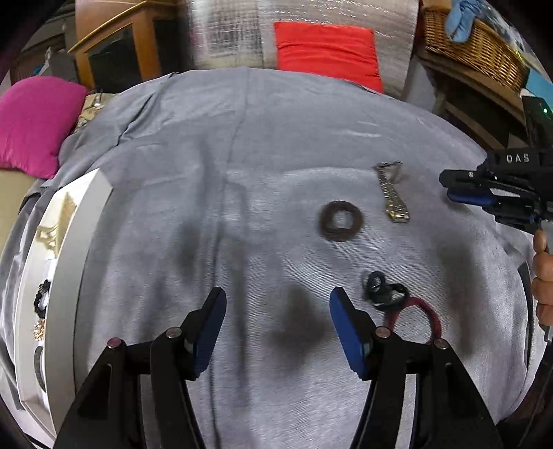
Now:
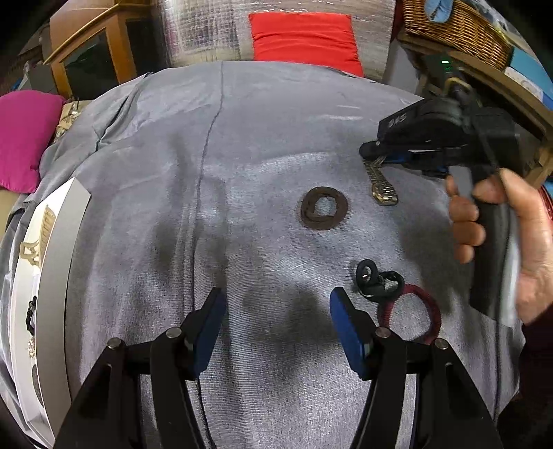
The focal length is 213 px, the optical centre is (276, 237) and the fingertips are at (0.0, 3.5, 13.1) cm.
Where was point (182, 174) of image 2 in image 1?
[206, 176]
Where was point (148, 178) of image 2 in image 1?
[173, 177]
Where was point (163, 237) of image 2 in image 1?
[187, 236]
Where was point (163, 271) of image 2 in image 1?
[186, 268]
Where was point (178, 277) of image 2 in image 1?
[200, 275]
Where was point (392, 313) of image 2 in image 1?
[396, 322]
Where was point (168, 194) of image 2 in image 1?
[193, 195]
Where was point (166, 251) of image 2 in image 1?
[189, 249]
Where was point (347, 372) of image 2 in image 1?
[351, 374]
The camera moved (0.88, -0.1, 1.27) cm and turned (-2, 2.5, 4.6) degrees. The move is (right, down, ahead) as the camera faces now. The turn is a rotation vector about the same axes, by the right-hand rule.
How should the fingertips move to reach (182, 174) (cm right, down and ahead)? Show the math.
In image 1: (206, 176)
Lens distortion: too large to triangulate
Depth: about 22.0 cm
Right of the camera: about -10.8 cm
Down from the camera: about -7.2 cm
Offset = (right, down, depth) - fingertips = (-10.8, -7.2, 22.0) - (0.0, 3.5, 13.1) = (-10.8, -10.7, 8.9) cm
Between the fingers? no
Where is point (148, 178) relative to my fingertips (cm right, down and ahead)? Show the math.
In image 1: (173, 177)
Lens distortion: too large to triangulate
Depth: about 22.4 cm
Right of the camera: about -15.9 cm
Down from the camera: about -7.3 cm
Offset = (right, down, depth) - fingertips = (-15.9, -7.3, 22.4) - (0.0, 3.5, 13.1) = (-15.9, -10.8, 9.3) cm
Between the fingers? no
